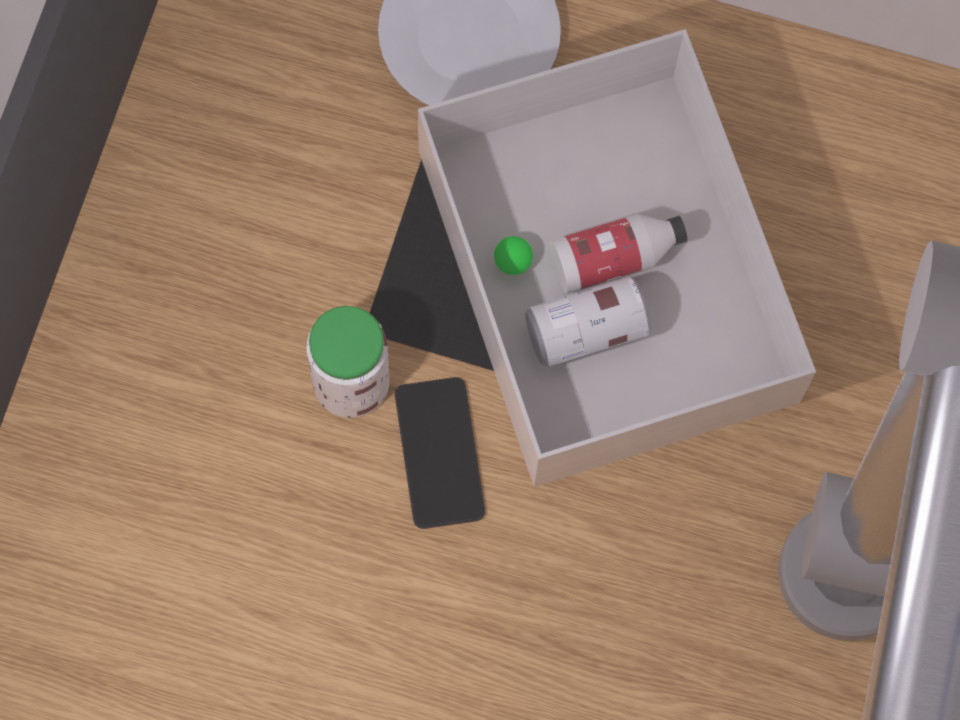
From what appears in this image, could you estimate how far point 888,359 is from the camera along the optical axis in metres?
2.693

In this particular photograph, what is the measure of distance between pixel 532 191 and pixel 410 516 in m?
0.387

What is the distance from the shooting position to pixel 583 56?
9.146 ft

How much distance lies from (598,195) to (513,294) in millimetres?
148

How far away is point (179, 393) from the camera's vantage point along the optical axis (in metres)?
2.669

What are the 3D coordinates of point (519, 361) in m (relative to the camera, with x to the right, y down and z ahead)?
(0.042, 0.002, 2.682)

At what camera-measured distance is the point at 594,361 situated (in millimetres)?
2684

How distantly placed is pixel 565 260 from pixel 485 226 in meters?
0.118

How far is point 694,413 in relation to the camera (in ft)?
8.410

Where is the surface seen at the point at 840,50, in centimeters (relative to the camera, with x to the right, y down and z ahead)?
(40.3, -34.6, 279.5)

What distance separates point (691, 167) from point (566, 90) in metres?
0.164

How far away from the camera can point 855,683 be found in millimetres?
2592

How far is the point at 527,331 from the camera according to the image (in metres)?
2.692

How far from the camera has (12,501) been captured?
263.2 cm

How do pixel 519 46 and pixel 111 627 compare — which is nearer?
pixel 111 627

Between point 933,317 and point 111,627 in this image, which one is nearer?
point 933,317

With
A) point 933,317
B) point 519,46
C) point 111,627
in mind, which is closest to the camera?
point 933,317
